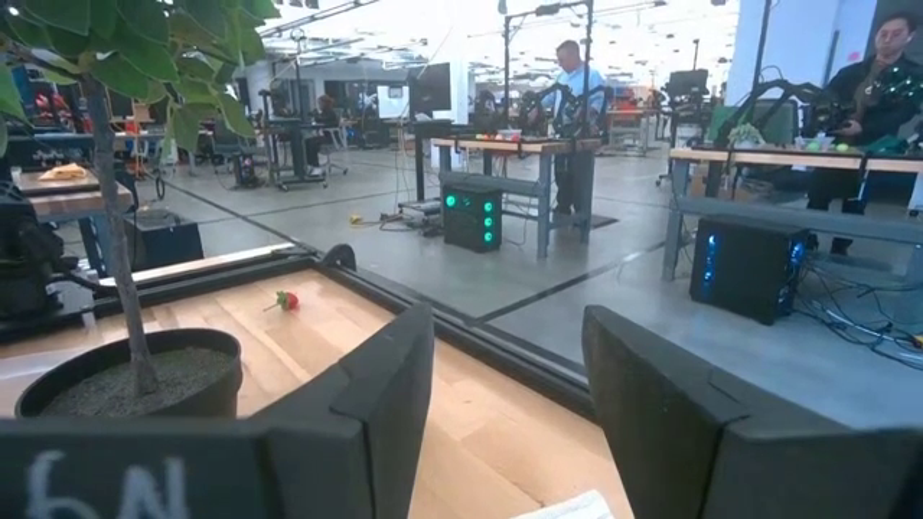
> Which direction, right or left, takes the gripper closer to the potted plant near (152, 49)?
Left
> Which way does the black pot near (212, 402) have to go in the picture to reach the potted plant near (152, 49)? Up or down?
Up
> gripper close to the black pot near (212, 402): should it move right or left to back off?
Right
